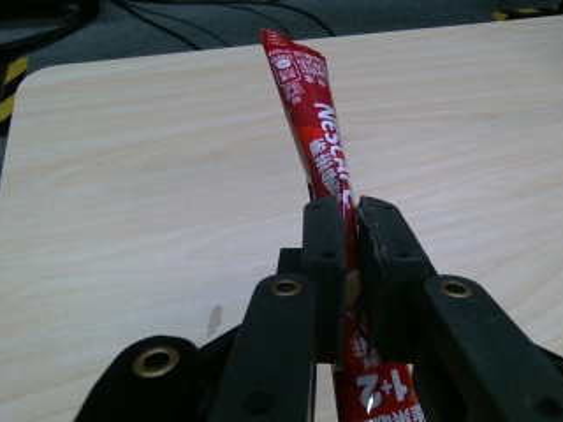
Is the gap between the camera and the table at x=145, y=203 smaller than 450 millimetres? Yes.
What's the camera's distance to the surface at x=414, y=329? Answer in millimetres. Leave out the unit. 78
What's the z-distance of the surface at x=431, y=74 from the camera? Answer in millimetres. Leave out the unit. 305
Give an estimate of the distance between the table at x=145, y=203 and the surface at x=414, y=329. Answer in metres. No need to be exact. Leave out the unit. 0.19
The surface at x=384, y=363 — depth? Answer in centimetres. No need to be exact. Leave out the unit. 8
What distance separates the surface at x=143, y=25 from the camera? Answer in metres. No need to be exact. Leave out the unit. 1.38
